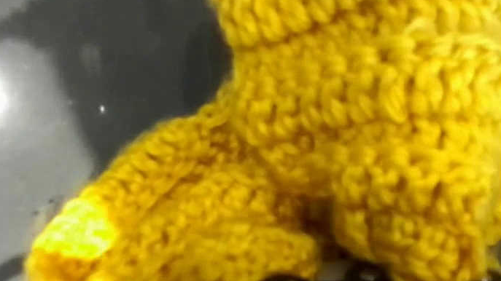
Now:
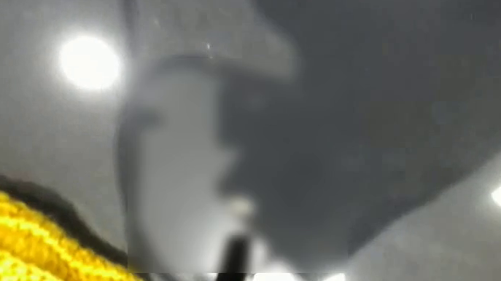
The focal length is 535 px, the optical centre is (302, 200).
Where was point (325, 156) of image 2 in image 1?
out of view
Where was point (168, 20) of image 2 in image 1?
out of view
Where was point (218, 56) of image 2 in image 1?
out of view
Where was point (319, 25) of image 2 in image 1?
out of view
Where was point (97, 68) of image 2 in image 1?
out of view
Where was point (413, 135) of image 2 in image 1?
out of view
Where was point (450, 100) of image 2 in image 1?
out of view
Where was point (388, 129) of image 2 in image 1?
out of view
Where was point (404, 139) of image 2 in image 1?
out of view
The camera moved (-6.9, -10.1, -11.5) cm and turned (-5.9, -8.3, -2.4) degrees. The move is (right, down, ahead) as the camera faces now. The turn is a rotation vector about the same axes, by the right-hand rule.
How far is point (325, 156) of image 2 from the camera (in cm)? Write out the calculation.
In image 1: out of view, so can't triangulate
Depth by eye ≈ 28.1 cm
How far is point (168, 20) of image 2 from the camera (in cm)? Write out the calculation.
In image 1: out of view, so can't triangulate
Depth by eye ≈ 26.9 cm
